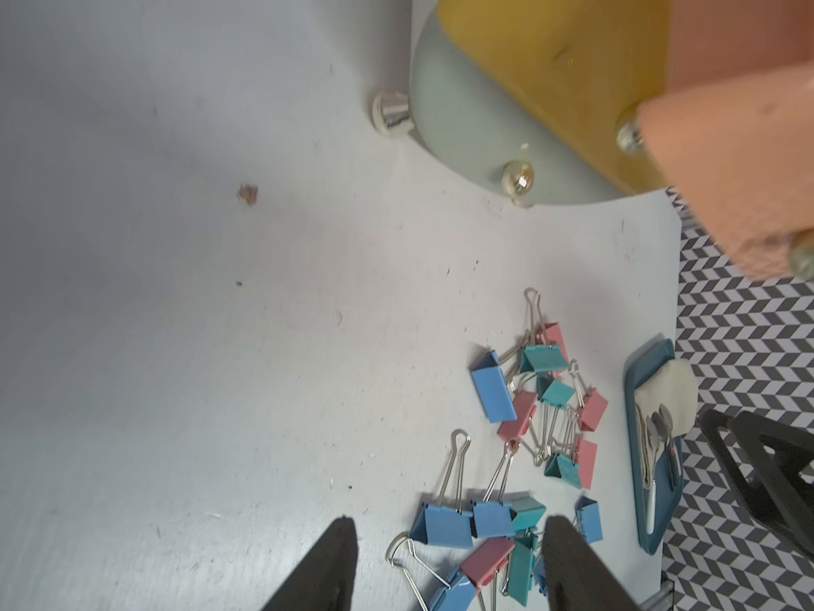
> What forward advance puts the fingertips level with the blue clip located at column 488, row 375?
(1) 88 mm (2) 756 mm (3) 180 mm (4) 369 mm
(3) 180 mm
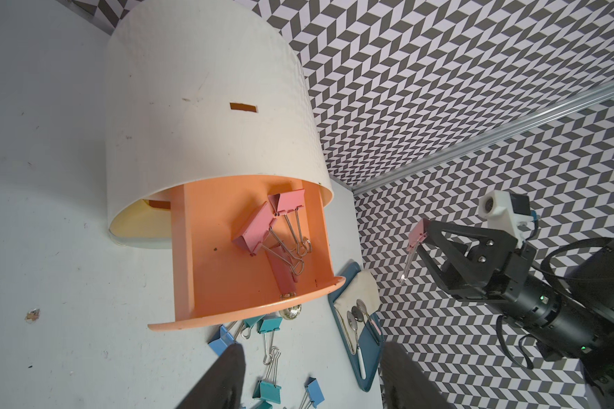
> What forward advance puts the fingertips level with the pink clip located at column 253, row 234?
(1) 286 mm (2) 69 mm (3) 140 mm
(3) 140 mm
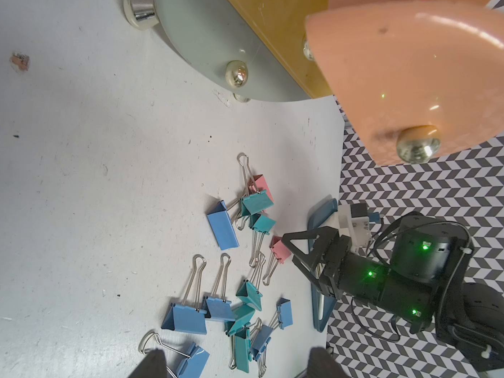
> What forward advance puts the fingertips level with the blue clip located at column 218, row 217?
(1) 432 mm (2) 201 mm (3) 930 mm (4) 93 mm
(2) 201 mm
